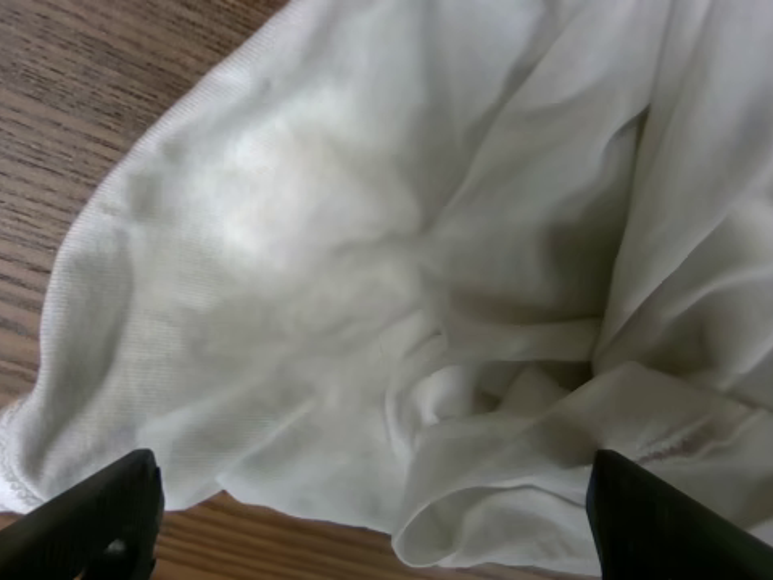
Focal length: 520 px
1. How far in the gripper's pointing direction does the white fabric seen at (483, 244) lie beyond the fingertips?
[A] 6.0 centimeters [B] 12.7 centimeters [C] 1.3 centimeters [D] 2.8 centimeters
D
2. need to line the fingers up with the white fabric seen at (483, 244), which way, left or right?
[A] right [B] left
A
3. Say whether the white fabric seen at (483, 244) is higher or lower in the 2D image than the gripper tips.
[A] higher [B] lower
A
